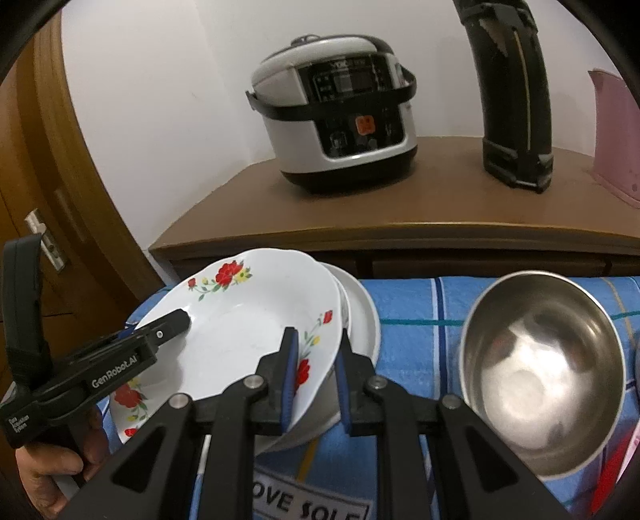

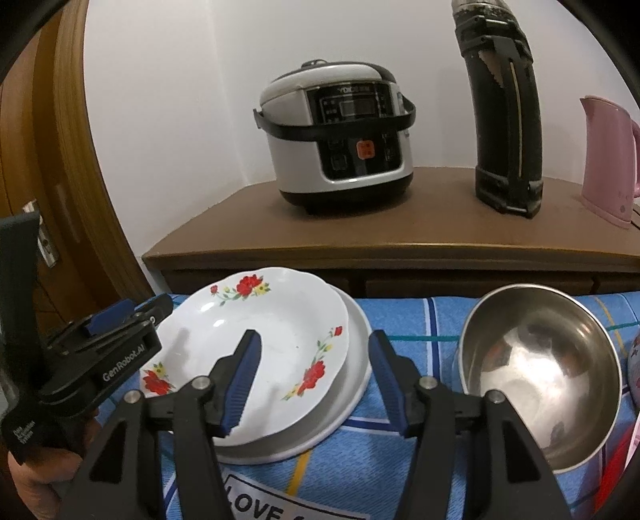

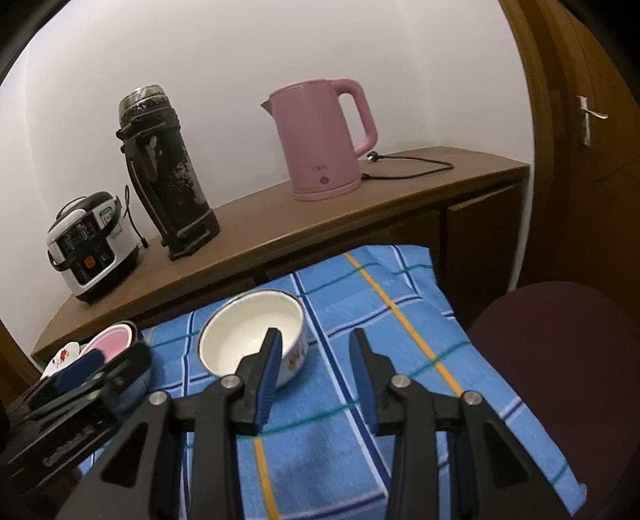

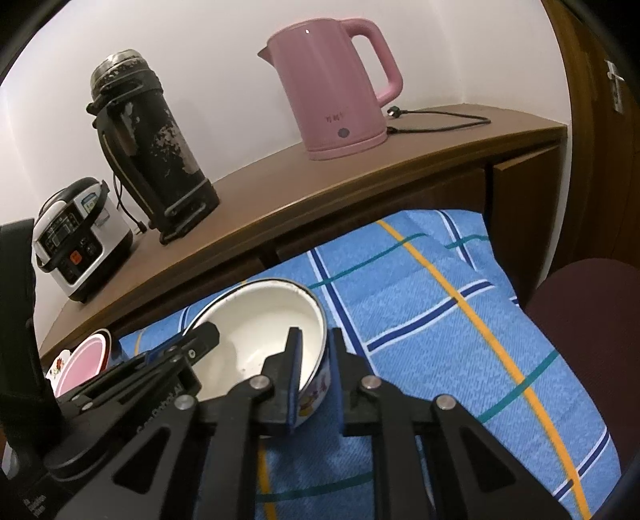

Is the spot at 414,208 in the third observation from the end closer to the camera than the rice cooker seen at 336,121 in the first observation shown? nope
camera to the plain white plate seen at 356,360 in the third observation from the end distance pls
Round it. about 17 centimetres
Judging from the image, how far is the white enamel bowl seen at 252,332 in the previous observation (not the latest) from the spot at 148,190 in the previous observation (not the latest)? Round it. about 29 centimetres
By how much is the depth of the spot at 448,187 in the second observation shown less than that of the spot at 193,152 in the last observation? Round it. 17 centimetres
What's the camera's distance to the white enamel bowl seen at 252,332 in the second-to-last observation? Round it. about 25 centimetres
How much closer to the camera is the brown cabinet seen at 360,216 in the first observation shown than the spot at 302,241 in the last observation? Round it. 4 centimetres
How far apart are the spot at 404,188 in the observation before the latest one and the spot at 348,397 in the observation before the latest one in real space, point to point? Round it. about 36 centimetres
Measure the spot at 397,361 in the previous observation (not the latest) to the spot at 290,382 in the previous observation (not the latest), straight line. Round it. about 9 centimetres
